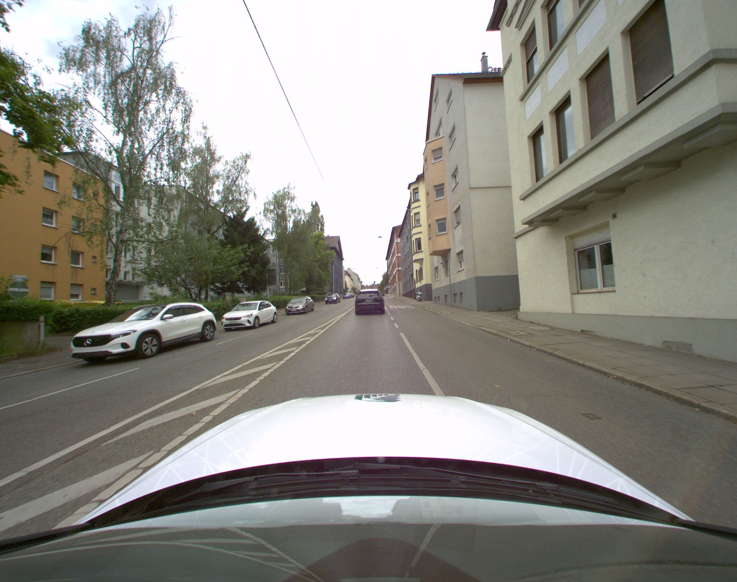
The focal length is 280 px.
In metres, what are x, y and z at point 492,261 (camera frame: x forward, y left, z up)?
(16.94, -7.29, 1.69)

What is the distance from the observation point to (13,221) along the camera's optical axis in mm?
18510

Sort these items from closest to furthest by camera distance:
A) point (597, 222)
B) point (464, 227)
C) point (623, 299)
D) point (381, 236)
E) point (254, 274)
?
point (623, 299)
point (597, 222)
point (464, 227)
point (254, 274)
point (381, 236)

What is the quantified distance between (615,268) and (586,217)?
1.80 meters

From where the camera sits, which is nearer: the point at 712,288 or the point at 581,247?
the point at 712,288

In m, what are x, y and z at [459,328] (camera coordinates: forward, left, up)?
(11.39, -3.54, -1.58)

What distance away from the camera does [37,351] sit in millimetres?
8950

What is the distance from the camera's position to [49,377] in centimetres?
676

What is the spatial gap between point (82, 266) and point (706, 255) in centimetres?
3529

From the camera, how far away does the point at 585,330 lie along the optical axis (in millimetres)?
8134

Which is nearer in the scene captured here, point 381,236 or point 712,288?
point 712,288

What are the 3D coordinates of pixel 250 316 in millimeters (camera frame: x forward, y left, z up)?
(14294, 6382, -1390)

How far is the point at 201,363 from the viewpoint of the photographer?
6929 millimetres

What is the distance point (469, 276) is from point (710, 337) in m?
12.9

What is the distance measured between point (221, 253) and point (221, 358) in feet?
59.8

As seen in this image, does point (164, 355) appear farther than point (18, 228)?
No

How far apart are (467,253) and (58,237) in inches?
1200

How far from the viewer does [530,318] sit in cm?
1100

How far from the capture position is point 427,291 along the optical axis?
33.8 m

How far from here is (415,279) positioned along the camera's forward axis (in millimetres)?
43177

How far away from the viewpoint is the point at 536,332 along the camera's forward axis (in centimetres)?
893

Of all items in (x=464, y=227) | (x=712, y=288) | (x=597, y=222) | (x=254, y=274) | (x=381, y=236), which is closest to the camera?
(x=712, y=288)

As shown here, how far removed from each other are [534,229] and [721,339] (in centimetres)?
659
